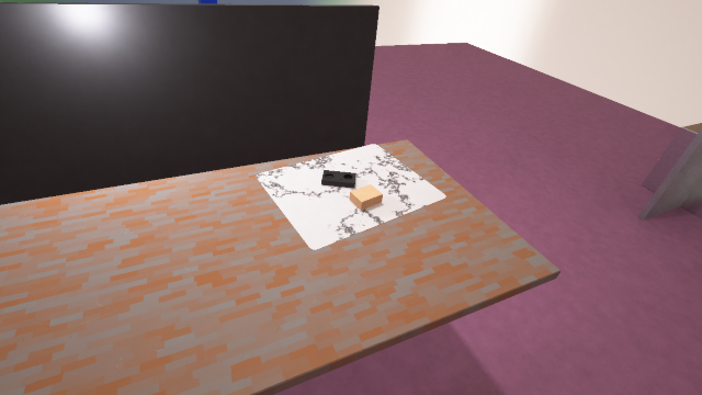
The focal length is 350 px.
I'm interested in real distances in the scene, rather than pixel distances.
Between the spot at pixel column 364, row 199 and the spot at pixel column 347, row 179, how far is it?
13.4 cm
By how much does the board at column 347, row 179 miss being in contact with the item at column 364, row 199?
3.8 cm
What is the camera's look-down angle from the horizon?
37 deg
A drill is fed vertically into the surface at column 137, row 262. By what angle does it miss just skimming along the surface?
90 deg
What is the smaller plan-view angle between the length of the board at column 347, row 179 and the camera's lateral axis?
4 deg
